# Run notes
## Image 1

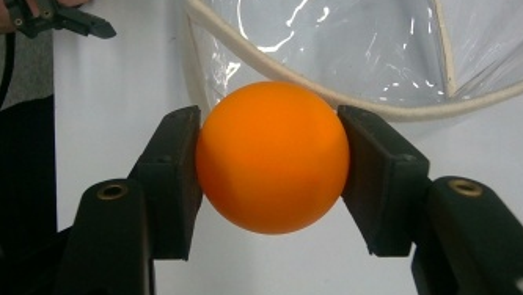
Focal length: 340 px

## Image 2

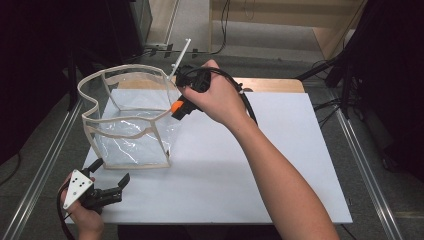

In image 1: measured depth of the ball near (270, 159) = 8.9 centimeters
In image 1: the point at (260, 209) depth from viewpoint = 9.2 centimeters
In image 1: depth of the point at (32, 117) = 46.0 centimeters
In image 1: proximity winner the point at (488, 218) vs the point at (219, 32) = the point at (488, 218)
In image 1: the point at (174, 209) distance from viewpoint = 8.0 centimeters
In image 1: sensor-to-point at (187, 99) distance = 33.3 centimeters
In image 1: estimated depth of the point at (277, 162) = 8.9 centimeters
